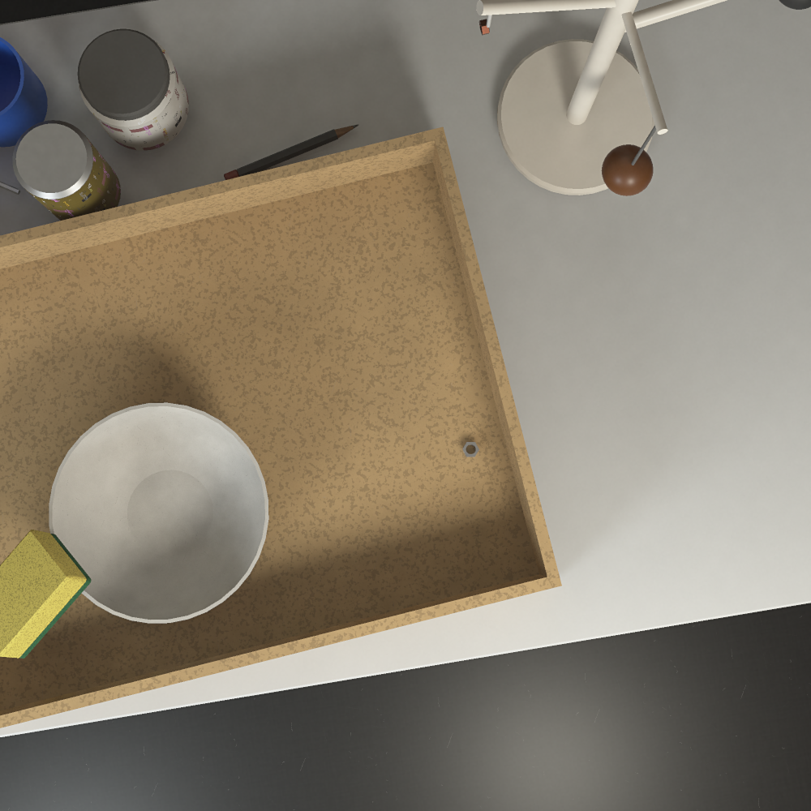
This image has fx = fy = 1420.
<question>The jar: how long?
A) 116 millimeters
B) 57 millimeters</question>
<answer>A)</answer>
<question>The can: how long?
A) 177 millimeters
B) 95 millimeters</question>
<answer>B)</answer>
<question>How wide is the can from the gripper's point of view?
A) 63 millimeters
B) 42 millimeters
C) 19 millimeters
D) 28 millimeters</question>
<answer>A)</answer>
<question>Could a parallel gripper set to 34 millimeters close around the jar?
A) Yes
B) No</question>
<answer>B)</answer>
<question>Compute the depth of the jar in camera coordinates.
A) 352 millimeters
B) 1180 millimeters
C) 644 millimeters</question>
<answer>B)</answer>
